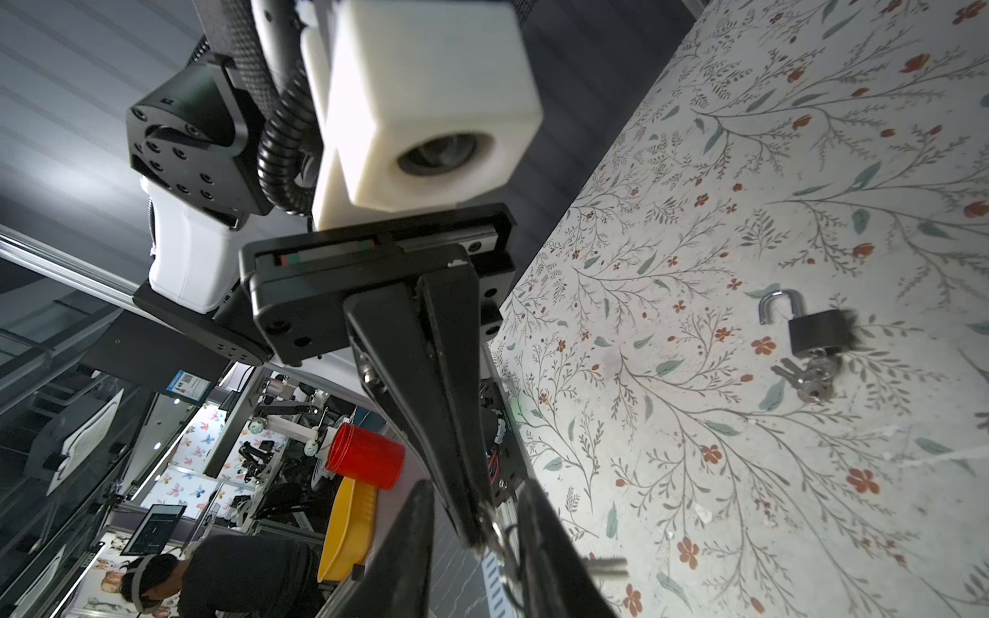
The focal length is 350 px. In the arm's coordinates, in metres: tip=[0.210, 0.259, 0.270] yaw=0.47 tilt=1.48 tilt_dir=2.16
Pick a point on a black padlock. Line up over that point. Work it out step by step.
Black padlock: at (815, 331)
Where the gripper would land: below the picture
Gap right in the picture: about 0.101 m
Gap up in the picture: about 0.147 m
Picture right, in the arm's axes = (cos(yaw), sin(yaw)) = (cos(0.47), sin(0.47)) = (0.892, 0.453)
Picture up, in the arm's axes = (-sin(yaw), cos(yaw)) = (-0.453, 0.892)
Move = gap right * picture right + gap up * picture up = 0.101 * (0.892, 0.453) + 0.147 * (-0.453, 0.892) = (0.024, 0.177) m
Target = tip + move = (0.210, 0.259) + (0.024, 0.177) = (0.234, 0.436) m
Length of the move = sqrt(0.024^2 + 0.177^2) = 0.179 m
Lined up before the move (within 0.02 m)? 0.179 >= 0.02, so no
